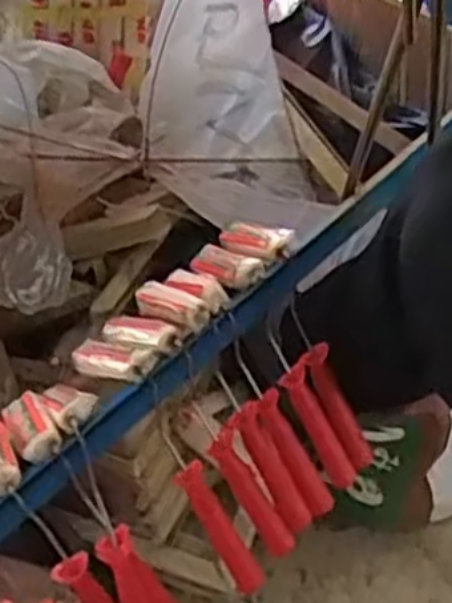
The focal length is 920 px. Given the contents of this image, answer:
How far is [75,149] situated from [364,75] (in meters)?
0.37

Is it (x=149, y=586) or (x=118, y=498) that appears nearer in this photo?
(x=149, y=586)

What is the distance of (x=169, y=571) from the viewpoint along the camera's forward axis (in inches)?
37.45

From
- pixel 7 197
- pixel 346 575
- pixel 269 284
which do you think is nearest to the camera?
pixel 269 284

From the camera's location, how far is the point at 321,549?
1032mm

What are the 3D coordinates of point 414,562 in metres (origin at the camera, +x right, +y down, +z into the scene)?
(0.201, 0.276, 1.018)

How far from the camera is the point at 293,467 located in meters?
0.74

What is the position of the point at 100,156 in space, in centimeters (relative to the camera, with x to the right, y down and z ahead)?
(-11.7, -13.5, 85.1)

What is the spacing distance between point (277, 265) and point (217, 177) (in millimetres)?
239

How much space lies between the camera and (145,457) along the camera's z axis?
0.88 metres

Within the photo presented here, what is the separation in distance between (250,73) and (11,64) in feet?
0.78

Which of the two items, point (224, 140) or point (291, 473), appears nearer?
point (291, 473)

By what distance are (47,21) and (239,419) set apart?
0.49 meters

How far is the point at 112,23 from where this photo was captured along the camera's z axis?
98.4 centimetres

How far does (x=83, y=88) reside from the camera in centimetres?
89.6

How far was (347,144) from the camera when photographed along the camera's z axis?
37.60 inches

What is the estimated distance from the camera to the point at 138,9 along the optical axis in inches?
38.76

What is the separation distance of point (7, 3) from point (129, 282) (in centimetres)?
35.5

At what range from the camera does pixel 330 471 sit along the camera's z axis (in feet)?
2.53

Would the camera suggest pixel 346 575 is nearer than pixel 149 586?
No

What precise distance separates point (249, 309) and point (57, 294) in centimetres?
23.0

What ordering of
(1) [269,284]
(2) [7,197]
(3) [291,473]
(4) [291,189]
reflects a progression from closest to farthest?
(1) [269,284] → (3) [291,473] → (2) [7,197] → (4) [291,189]

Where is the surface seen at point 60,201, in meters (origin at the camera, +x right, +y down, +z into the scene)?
(-0.151, -0.091, 0.841)
